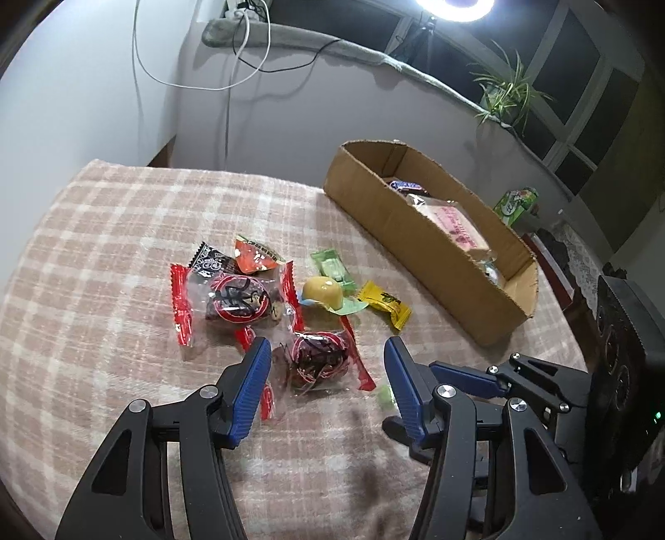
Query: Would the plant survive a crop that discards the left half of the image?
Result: yes
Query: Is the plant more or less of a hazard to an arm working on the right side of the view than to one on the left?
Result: more
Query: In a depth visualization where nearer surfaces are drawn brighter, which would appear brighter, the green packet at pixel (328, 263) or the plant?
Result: the green packet
